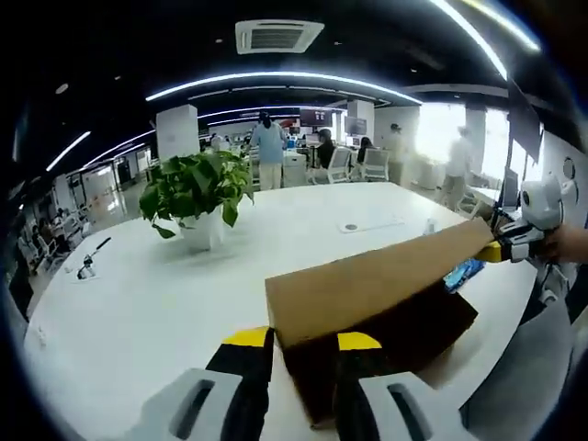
**Question:** What's the depth of the point at (323, 111) in this frame?
(A) 1.47 metres
(B) 2.77 metres
**Answer:** (B)

**Question:** How far is the point at (343, 196) to the white desk seen at (156, 294)?
(A) 0.89 metres
(B) 0.46 metres
**Answer:** (A)

**Question:** Is the white desk seen at (156, 294) nearer the camera than the point at (343, 196) is?
(A) No
(B) Yes
**Answer:** (B)

